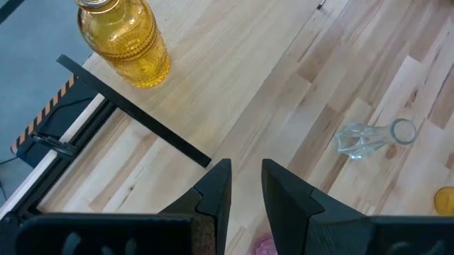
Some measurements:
Q1. Should you shift left or right to be lined up with the yellow vase at (x=127, y=39)? Reply in plain English.
A1. Should be left.

Q2. How far do you have to raise or lower the gripper, in its own frame, to point straight at the yellow vase at (x=127, y=39)? Measure in centimeters. Reply in plain English.
A2. You need 6.1 cm up.

